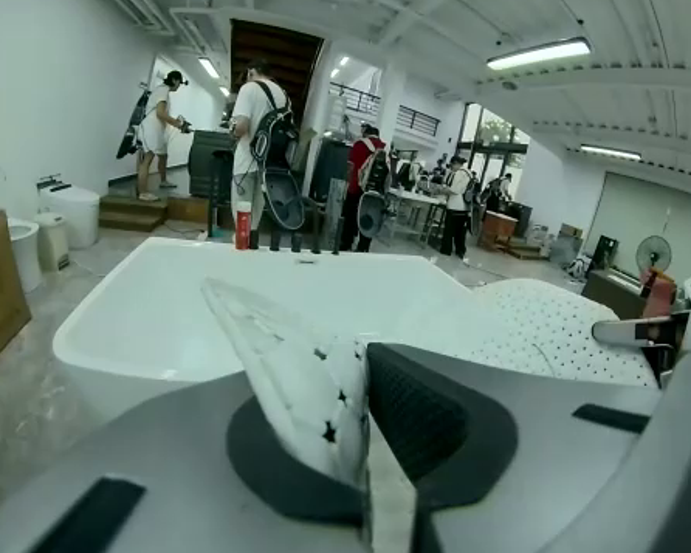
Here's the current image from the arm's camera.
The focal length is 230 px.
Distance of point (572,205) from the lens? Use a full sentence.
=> The camera is separated from point (572,205) by 411.6 cm.
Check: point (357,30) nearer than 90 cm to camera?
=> no
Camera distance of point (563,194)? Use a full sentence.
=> Point (563,194) has a depth from the camera of 424.5 cm.
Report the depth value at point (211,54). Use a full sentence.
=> The z-distance from the camera to point (211,54) is 259.0 cm.
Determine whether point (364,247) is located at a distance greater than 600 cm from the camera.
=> no
